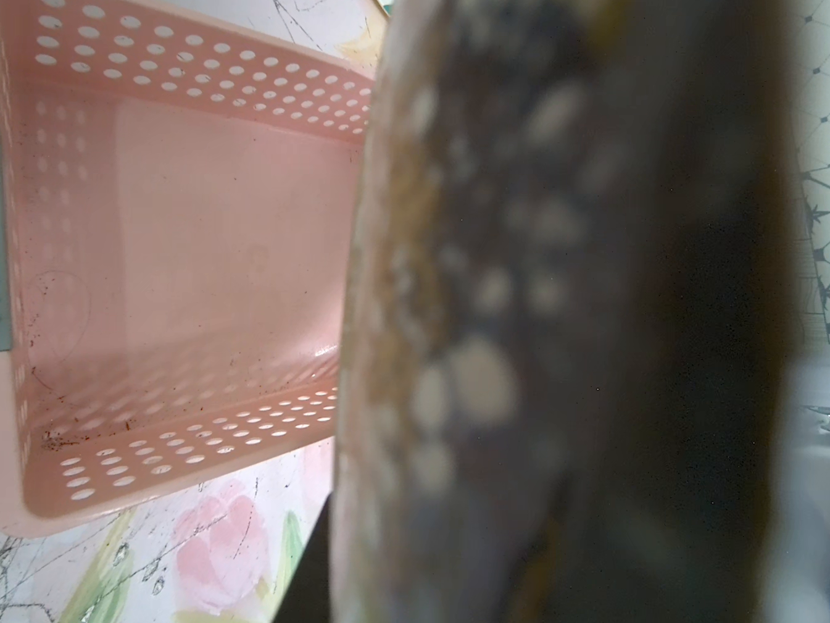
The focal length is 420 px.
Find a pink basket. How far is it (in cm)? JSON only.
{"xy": [181, 131], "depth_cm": 27.5}
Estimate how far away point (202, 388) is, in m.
0.27
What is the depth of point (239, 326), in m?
0.29
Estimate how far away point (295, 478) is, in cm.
30.6
